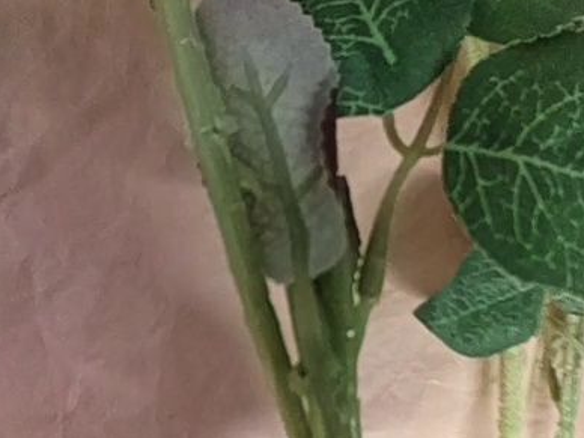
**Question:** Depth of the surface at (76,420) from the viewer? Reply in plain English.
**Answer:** Roughly 9.8 cm.

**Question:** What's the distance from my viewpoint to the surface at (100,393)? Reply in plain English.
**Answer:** Looks like 10.1 cm.

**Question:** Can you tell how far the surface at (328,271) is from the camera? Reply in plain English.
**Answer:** I'd estimate 6.6 cm.

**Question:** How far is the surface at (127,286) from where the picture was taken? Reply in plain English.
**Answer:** 10.4 cm or so.

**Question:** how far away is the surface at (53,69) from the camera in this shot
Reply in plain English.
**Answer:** 10.0 cm or so.

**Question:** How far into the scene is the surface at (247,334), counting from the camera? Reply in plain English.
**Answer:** Its depth is about 11.4 cm.

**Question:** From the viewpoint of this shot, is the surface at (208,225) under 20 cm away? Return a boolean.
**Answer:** true

